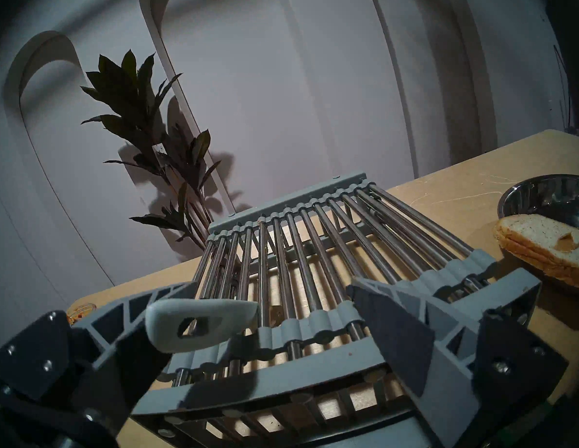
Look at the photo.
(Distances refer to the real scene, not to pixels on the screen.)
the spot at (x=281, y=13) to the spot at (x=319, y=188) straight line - 1.6 meters.
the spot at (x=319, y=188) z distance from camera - 0.3 meters.
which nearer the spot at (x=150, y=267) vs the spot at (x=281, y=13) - The spot at (x=281, y=13).
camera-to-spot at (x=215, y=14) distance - 1.2 meters.
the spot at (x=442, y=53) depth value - 1.5 meters.
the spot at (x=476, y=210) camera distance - 0.3 meters.
